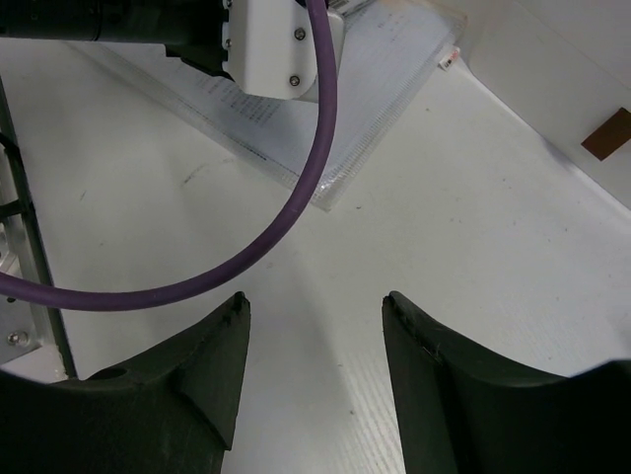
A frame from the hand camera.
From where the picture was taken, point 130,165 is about 305 millimetres away.
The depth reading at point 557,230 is 297 millimetres.
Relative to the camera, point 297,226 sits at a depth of 293 millimetres.
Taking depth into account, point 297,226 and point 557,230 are 201 millimetres apart.
